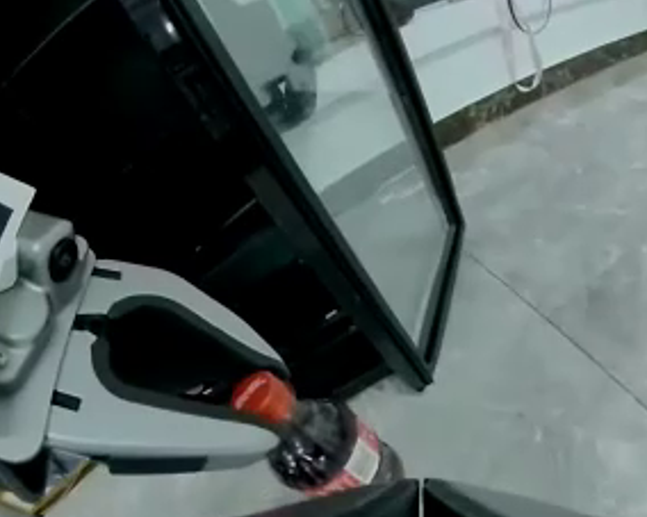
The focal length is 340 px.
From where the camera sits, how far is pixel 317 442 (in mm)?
170

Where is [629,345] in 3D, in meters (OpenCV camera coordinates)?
(0.459, 0.121, 0.376)

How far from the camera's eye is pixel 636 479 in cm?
25.5

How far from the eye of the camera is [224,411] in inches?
5.93

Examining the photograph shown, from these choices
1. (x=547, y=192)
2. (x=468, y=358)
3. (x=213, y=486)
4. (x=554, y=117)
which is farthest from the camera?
(x=554, y=117)

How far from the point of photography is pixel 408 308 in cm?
53.8

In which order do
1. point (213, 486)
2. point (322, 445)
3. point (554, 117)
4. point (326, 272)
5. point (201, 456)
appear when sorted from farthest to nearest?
point (554, 117), point (213, 486), point (326, 272), point (322, 445), point (201, 456)

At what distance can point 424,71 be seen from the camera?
0.944 m

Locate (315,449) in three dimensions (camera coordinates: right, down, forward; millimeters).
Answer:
(-8, 101, 169)

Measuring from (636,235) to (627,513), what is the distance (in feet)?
1.697

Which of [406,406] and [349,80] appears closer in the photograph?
[349,80]

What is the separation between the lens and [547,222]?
2.108 ft

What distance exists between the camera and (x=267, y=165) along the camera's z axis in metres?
0.295

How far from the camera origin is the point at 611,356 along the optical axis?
382 millimetres

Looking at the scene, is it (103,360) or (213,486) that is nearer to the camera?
(103,360)

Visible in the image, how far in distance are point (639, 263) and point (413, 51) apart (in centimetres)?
81.7

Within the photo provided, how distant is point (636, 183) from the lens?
1.906 feet

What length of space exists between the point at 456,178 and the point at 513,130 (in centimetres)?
30.1

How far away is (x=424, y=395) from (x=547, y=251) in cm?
38.1

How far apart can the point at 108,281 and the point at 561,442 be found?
519mm

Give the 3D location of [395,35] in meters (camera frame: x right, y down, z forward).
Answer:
(0.096, -0.361, 0.508)

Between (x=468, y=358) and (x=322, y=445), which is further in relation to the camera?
(x=468, y=358)

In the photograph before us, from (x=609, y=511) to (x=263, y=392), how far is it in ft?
1.467
